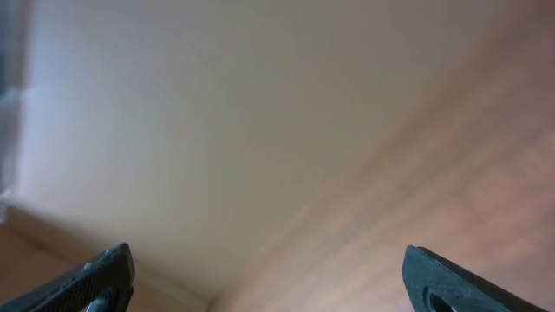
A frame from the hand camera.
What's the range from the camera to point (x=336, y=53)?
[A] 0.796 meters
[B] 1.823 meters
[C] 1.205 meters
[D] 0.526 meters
[D] 0.526 meters
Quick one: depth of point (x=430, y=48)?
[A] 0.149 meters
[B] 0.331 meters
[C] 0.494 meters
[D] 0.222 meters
[C] 0.494 meters
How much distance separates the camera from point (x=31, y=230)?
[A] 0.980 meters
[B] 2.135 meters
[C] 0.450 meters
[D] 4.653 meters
[A] 0.980 meters
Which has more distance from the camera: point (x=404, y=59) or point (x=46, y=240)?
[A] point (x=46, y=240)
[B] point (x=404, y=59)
[A] point (x=46, y=240)
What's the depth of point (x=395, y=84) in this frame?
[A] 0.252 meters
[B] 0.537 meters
[B] 0.537 meters
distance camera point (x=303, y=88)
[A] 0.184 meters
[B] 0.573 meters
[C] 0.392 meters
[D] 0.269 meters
[B] 0.573 meters
